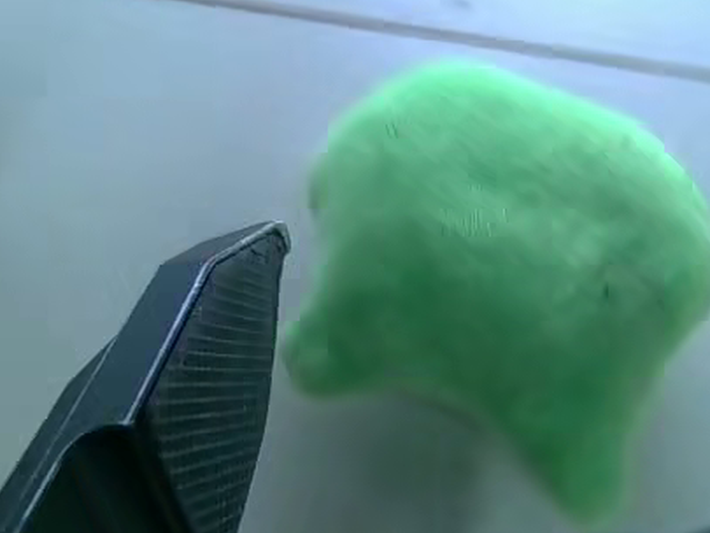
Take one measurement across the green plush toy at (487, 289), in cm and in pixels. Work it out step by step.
Actual span ≈ 6.2 cm
Opposite edges: (436, 401), (576, 97)
Apparent span = sqrt((576 - 436)^2 + (401 - 97)^2) = 335 px
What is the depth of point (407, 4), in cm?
19.8
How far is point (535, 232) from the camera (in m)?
0.114
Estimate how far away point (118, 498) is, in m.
0.061
